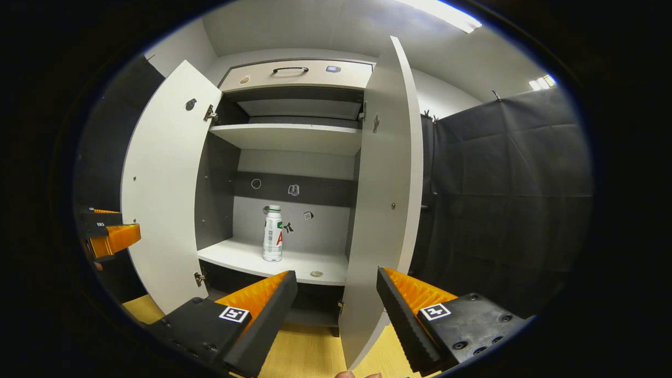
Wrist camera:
please estimate depth for pixel <445, 289>
Answer in a sentence.
From where the picture was taken, pixel <445, 289> is about 73.5 cm away.
Can you tell how far pixel <346, 77> is from the camera? Answer in a sentence.
The z-distance from the camera to pixel <346, 77> is 43.7 cm.
From the camera, how far is pixel <325, 252>? Answer in a sentence.
From the lens, pixel <325, 252> is about 66.8 cm away.
I'm trying to figure out how much farther back pixel <462, 165> is than pixel <341, 257>. Any idea? Answer in a sentence.
In this image, pixel <462, 165> is behind pixel <341, 257> by roughly 23.9 cm.
